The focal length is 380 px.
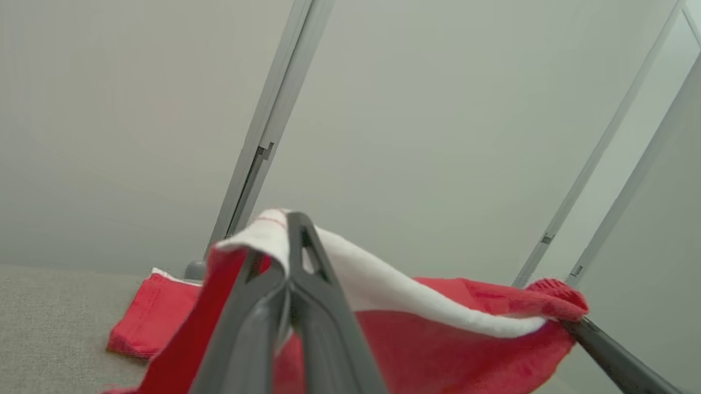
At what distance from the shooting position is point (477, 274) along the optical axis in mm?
1192

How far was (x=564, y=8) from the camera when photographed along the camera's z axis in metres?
0.93

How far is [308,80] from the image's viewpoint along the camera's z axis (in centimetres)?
68.1

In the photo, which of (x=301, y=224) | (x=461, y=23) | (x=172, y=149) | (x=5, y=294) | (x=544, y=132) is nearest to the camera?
(x=301, y=224)

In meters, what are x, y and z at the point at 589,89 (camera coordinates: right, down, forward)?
(0.634, -0.290, 1.096)

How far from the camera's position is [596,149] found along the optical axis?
1216 millimetres

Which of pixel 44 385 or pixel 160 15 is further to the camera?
pixel 160 15

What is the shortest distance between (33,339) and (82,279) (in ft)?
0.35

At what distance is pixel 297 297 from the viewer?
3.07 inches

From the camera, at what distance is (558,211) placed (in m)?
1.26

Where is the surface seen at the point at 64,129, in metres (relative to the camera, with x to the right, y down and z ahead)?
(-0.408, -0.095, 0.491)

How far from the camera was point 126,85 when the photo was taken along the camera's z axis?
1.686 feet

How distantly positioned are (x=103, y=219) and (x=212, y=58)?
31.3 cm

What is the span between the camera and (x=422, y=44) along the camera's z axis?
2.540 ft

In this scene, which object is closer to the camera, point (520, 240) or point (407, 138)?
point (407, 138)

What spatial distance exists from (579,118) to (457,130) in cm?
44.3

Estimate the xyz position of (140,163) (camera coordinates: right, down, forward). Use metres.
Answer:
(-0.333, -0.051, 0.572)

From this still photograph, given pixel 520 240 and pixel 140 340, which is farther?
pixel 520 240

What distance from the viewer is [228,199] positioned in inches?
27.17

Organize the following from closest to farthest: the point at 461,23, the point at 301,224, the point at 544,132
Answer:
the point at 301,224, the point at 461,23, the point at 544,132

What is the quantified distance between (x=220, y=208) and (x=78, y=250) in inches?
9.45

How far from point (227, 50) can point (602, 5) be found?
944 millimetres

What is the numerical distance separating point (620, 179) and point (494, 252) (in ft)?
1.30
